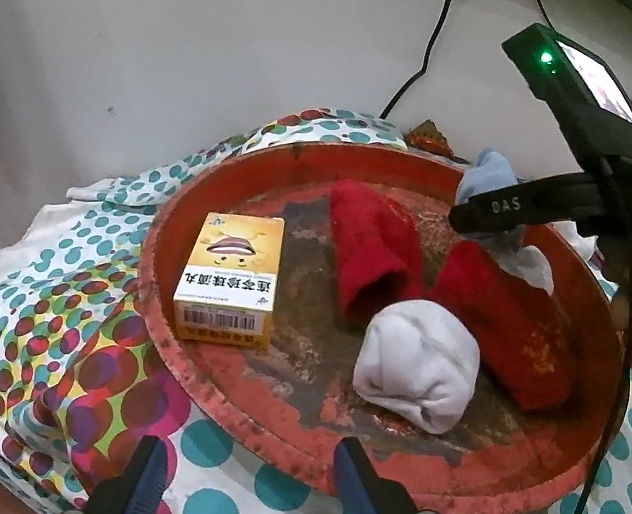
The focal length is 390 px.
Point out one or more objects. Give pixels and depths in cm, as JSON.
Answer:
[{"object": "yellow box", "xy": [231, 282], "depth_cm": 19.7}, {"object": "round red tray", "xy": [256, 429], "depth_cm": 12.7}, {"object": "balled white sock", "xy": [415, 365], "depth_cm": 16.3}, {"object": "blue sock", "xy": [491, 174], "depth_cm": 25.6}]

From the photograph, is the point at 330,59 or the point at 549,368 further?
the point at 330,59

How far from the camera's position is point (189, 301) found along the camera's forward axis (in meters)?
0.183

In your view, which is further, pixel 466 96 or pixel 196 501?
pixel 466 96

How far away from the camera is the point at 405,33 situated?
0.432m

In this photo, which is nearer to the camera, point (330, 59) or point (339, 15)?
point (339, 15)

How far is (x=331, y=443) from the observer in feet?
0.540

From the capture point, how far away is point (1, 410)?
0.841ft

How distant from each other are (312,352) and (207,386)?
0.079 m

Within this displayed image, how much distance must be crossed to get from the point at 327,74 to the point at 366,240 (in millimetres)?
368

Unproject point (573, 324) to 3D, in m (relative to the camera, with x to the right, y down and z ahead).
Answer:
(0.207, 0.039, 0.259)

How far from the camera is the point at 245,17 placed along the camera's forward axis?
0.463m

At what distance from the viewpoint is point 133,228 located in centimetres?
53.4

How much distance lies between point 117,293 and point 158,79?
0.379 metres

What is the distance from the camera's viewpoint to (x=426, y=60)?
0.443 meters

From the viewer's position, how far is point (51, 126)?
0.625 meters

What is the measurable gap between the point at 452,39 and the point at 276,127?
25.6 centimetres

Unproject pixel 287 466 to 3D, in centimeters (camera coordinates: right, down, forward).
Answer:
(-0.8, 7.1, 11.9)
